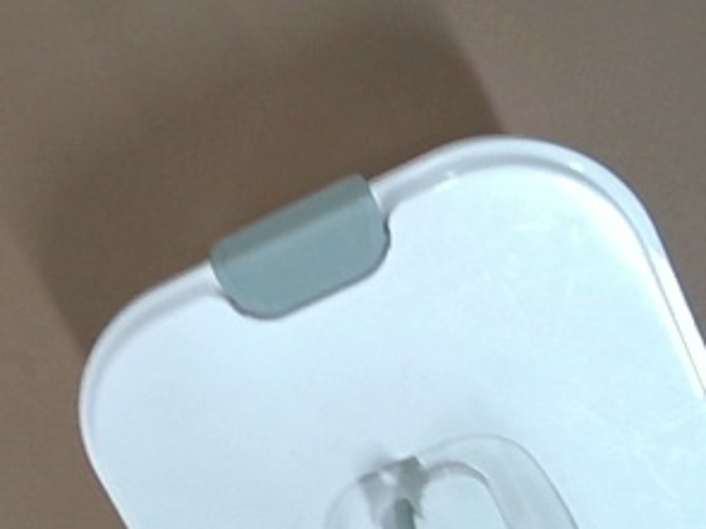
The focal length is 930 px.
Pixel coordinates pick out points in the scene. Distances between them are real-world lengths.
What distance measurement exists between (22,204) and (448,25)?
244 millimetres

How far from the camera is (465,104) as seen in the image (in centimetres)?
48.9

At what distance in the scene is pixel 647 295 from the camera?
355 mm

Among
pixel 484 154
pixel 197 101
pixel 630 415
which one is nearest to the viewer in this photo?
pixel 484 154

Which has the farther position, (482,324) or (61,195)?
(61,195)

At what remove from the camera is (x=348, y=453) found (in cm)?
36.9

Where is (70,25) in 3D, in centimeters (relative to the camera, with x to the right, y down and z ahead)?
(-14.6, -12.4, 46.9)

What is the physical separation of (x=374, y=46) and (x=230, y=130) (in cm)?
8.5

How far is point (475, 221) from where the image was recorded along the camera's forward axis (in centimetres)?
34.5

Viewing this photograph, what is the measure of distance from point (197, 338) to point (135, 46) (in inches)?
7.63

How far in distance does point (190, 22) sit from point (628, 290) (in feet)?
0.84

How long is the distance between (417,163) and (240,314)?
8.7 centimetres

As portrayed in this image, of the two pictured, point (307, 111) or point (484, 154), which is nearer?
point (484, 154)

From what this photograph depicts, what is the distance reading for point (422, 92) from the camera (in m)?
0.49

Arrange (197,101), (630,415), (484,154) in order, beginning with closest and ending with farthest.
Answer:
1. (484,154)
2. (630,415)
3. (197,101)

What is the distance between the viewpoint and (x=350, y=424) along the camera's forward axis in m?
0.36

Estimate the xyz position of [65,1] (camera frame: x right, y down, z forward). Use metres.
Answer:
(-0.148, -0.136, 0.467)

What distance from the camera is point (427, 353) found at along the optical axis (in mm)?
358

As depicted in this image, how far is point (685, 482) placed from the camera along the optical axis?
1.238 feet

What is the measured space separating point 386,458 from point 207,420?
73mm

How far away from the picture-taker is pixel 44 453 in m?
0.53

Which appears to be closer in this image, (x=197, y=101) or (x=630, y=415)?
(x=630, y=415)

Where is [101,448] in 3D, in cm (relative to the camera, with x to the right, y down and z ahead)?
(-10.2, 7.5, 36.4)
